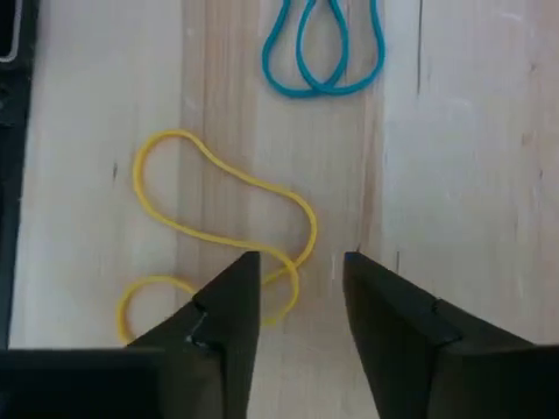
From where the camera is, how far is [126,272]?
139 millimetres

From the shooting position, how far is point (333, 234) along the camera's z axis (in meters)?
0.124

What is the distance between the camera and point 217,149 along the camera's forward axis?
5.32 inches

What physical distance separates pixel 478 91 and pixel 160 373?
0.123 meters

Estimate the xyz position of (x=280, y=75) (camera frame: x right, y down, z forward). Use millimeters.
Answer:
(0, -47, 132)

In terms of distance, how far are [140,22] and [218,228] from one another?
87 millimetres

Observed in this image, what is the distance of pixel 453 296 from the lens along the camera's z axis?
116mm

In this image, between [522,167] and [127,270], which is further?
[127,270]

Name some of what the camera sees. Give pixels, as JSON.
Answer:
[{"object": "yellow band", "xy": [218, 233]}]

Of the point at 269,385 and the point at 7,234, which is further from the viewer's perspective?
the point at 7,234

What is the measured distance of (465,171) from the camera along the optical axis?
0.118m

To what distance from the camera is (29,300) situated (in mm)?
147

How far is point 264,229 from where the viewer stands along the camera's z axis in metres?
0.129

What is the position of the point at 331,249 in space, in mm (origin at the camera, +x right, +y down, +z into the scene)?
(17, 13, 124)

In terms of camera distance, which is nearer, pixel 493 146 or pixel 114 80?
pixel 493 146

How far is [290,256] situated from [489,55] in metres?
0.090

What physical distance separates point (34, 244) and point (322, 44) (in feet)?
0.438

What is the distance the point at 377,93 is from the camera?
0.410 feet
